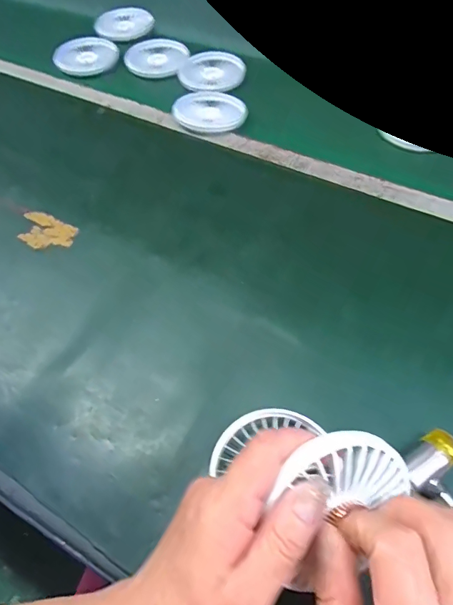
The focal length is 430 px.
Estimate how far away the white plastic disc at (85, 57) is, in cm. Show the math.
Edge pixels: (52, 61), (119, 53)
Actual span ≈ 10.1 cm
Apparent span = √((119 - 52)² + (61 - 53)²) = 67 px
Depth = focal length × actual span / apparent span = 430 × 10.1 / 67 = 64.8 cm
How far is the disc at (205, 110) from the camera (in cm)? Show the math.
Edge pixels: (171, 111), (248, 111)
Actual span ≈ 9.8 cm
Apparent span = 248 - 171 = 77 px
Depth = focal length × actual span / apparent span = 430 × 9.8 / 77 = 54.7 cm
